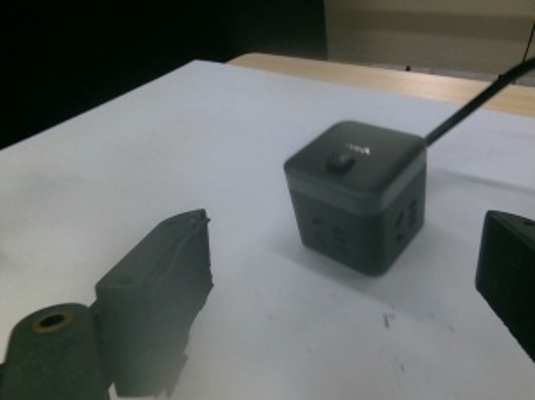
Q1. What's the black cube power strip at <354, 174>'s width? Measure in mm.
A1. 73 mm

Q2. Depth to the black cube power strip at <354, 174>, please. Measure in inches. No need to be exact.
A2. 7 in

